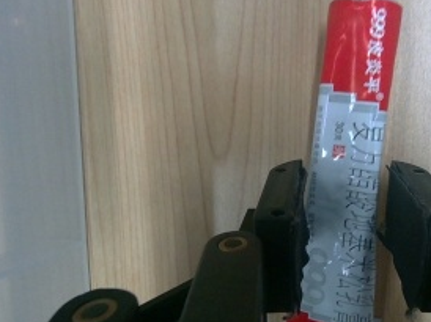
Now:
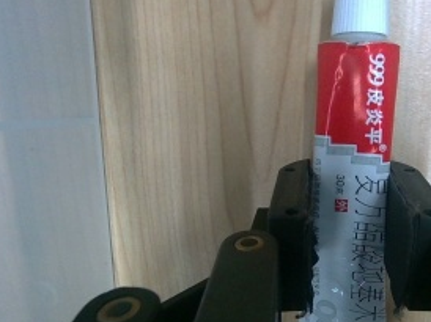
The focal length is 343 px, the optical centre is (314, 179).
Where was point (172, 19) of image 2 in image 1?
[147, 158]
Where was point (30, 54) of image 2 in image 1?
[32, 184]
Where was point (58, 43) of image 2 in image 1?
[55, 176]
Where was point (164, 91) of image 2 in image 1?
[141, 216]
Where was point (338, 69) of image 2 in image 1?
moved
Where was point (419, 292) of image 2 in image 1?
on the gripper
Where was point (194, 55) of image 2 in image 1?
[166, 187]
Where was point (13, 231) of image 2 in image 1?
out of view
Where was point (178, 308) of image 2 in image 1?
on the gripper
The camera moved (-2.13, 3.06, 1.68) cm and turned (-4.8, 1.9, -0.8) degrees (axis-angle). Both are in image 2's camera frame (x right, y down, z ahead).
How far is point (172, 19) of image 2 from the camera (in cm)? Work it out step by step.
In image 1: (147, 158)
Lens distortion: small
Without the rotation = (147, 158) rotated by (4.8, -1.9, 0.8) degrees = (132, 126)
Parallax in y = 126 - 19 = 107 px
Pixels from centre = 126 - 179 = -53 px
Depth = (focal length · move down - pixels from centre · move ahead) / parallax = (343 · 3.06 - (-53) · 1.68) / 107 = (1049.58 - (-89.04)) / 107 = 1138.62 / 107 = 10.6 cm
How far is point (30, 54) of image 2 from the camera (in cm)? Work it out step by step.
In image 1: (32, 184)
Lens distortion: small
Without the rotation = (32, 184) rotated by (4.8, -1.9, 0.8) degrees = (12, 151)
Parallax in y = 151 - 54 = 97 px
Pixels from centre = 151 - 179 = -28 px
Depth = (focal length · move down - pixels from centre · move ahead) / parallax = (343 · 3.06 - (-28) · 1.68) / 97 = (1049.58 - (-47.04)) / 97 = 1096.62 / 97 = 11.3 cm
